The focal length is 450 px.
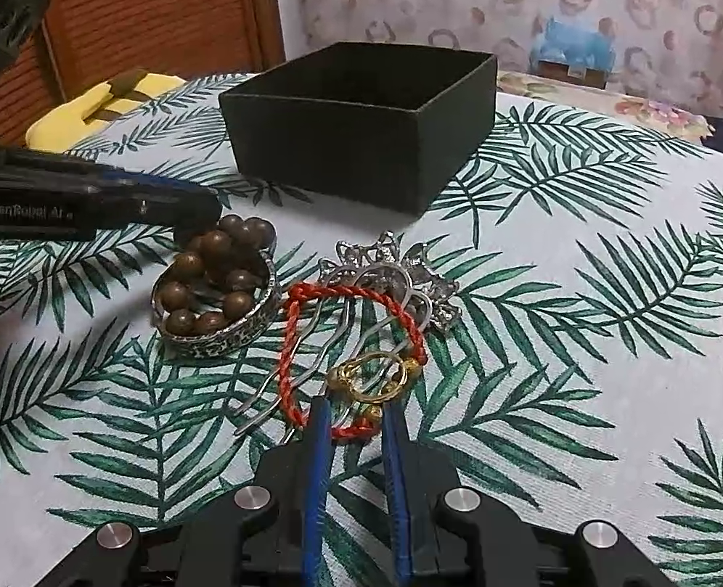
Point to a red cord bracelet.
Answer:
[300, 313]

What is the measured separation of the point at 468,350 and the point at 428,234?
71 millimetres

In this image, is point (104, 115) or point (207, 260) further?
point (104, 115)

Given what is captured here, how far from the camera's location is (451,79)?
0.277 meters

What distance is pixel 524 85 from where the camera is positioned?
116.7 cm

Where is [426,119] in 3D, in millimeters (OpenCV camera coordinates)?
(29, -78, 189)

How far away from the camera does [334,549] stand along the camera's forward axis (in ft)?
0.366

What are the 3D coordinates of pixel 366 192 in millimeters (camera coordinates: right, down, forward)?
(2, -52, 228)

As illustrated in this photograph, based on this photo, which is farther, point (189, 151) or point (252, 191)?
point (189, 151)

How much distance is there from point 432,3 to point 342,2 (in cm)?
46.7

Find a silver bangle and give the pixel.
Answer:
(221, 331)

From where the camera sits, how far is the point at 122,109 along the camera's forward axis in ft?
2.184

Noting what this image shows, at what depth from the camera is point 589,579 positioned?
0.180 feet

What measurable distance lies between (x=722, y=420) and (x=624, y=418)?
0.045 m

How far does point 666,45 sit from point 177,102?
2037 millimetres

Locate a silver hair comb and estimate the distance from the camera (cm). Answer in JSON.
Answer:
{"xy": [395, 262], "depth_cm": 17.8}

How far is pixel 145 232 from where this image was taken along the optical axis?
0.784 ft

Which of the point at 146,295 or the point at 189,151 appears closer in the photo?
the point at 146,295

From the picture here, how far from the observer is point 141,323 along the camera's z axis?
18.4 cm

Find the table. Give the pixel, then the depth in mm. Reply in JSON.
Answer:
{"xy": [613, 364], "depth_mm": 147}

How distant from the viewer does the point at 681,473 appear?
0.366ft
